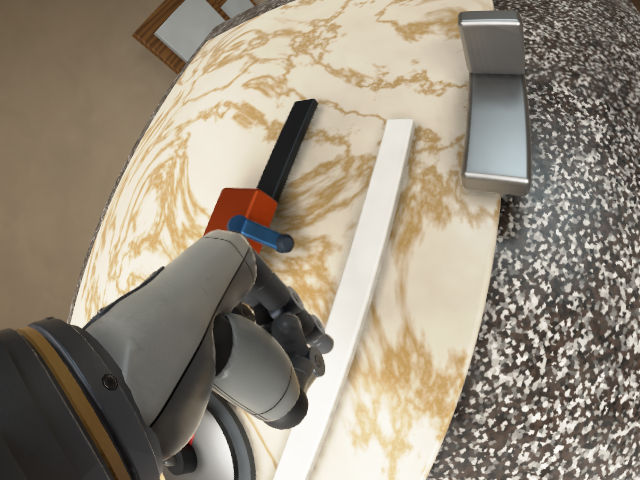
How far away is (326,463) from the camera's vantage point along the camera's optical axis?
0.208m

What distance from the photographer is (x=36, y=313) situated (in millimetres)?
1342

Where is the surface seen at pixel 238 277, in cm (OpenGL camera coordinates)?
(-3.2, -1.5, -11.5)

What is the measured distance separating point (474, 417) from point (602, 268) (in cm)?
17.4

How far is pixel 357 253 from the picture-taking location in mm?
255

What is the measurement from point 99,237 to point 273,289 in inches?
28.68

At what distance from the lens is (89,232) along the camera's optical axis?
1.660m

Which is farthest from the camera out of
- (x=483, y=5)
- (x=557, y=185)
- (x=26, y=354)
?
(x=483, y=5)

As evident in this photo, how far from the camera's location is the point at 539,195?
236 mm

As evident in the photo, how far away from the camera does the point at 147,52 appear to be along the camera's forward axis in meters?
1.726

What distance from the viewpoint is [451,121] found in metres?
0.268

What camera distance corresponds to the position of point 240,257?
0.124m

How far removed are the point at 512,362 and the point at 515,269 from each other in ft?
0.268

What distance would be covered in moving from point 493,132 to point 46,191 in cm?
222.1

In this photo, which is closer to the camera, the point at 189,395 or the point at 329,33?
the point at 189,395

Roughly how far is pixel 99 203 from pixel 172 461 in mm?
2069

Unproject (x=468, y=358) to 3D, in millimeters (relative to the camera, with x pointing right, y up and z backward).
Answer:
(109, -87, -192)

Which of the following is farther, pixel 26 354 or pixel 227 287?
pixel 227 287

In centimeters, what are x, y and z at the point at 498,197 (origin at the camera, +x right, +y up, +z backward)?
(15.0, 3.6, -22.2)

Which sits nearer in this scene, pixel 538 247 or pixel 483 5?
pixel 538 247

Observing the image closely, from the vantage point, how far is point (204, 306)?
89 mm

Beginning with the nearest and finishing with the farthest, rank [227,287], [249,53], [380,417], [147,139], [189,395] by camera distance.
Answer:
[189,395] < [227,287] < [380,417] < [249,53] < [147,139]

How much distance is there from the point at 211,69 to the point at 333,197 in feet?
1.931
